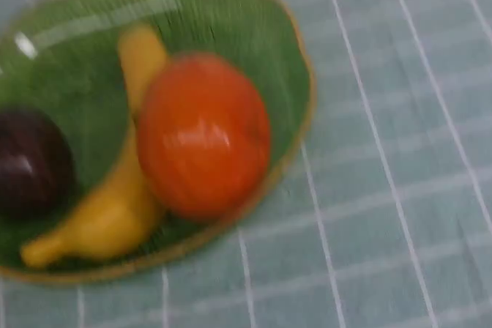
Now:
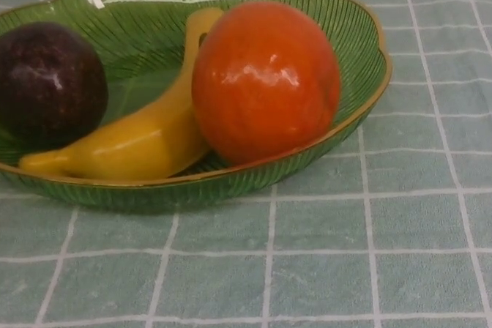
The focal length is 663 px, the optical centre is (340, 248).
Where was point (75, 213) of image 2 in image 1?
[80, 289]
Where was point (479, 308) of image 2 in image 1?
[426, 314]
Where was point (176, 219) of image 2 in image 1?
[165, 275]
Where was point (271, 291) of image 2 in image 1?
out of view
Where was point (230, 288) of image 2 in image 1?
out of view
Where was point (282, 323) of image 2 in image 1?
out of view
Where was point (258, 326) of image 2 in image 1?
out of view
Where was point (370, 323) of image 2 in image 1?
out of view
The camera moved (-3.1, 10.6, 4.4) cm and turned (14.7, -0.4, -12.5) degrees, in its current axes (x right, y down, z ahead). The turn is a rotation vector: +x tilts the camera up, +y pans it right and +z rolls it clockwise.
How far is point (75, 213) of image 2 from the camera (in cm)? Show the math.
Same point in image 1: (80, 289)
Lens distortion: small
Corrected for the turn = (80, 289) rotated by (-14.7, 0.4, 12.5) degrees = (54, 404)
Shift in y = 404 - 213 = 191 px
Pixels from centre = 404 - 248 = 156 px
Depth = (focal length * move down - pixels from centre * move ahead) / shift = (663 * 10.6 - 156 * 4.4) / 191 = (7027.8 - 686.4) / 191 = 6341.4 / 191 = 33.2 cm
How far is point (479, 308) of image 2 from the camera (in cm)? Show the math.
Same point in image 1: (426, 314)
Lens distortion: small
Corrected for the turn = (426, 314) rotated by (-14.7, 0.4, 12.5) degrees = (400, 512)
Shift in y = 512 - 308 = 204 px
Pixels from centre = 512 - 248 = 264 px
Depth = (focal length * move down - pixels from centre * move ahead) / shift = (663 * 10.6 - 264 * 4.4) / 204 = (7027.8 - 1161.6) / 204 = 5866.2 / 204 = 28.8 cm
